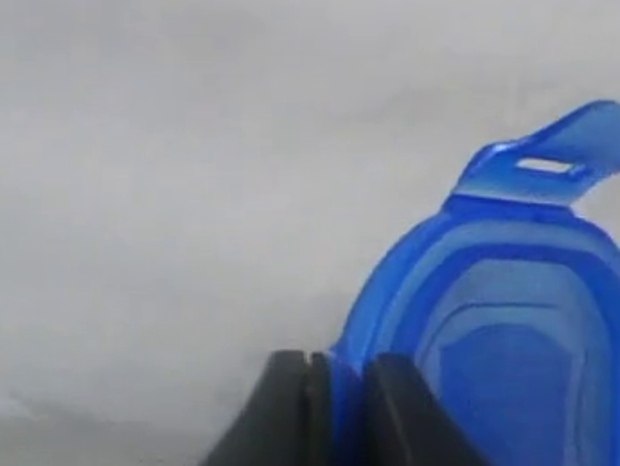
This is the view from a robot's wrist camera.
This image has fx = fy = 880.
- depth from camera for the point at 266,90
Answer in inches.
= 15.3
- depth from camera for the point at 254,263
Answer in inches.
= 16.5
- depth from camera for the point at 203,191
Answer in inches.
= 16.0
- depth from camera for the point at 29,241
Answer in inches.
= 16.2
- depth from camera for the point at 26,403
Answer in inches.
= 17.5
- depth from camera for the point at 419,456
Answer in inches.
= 3.4
